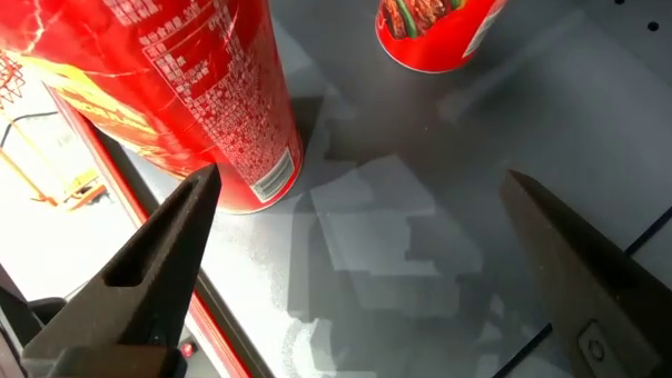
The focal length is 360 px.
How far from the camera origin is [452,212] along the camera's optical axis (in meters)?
0.209

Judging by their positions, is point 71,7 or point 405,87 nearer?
point 71,7

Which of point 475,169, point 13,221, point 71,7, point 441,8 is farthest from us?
point 13,221

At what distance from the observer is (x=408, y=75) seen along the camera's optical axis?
0.236 meters

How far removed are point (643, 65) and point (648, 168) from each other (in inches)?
2.79

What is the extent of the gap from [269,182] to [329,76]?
0.092 m

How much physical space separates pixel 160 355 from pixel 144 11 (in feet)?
0.223

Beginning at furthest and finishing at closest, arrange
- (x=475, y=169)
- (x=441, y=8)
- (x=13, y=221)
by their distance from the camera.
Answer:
1. (x=13, y=221)
2. (x=475, y=169)
3. (x=441, y=8)

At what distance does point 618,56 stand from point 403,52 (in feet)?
0.476

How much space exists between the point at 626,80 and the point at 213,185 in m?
0.266

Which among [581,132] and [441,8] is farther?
[581,132]

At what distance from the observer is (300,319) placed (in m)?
0.190

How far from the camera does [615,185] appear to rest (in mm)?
216

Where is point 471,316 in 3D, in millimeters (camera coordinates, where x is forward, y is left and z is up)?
(192, -71, -67)

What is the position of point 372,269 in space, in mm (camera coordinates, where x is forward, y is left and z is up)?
(198, -19, -44)

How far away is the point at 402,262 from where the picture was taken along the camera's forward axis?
199mm

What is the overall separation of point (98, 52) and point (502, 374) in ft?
0.692

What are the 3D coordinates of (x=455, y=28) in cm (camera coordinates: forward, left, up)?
(19.5, -6.4, 8.6)

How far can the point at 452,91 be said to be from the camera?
0.233 metres

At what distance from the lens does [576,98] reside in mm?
233

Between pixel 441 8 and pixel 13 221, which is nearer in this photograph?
pixel 441 8

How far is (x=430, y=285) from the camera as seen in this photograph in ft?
0.644

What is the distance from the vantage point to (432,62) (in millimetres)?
227
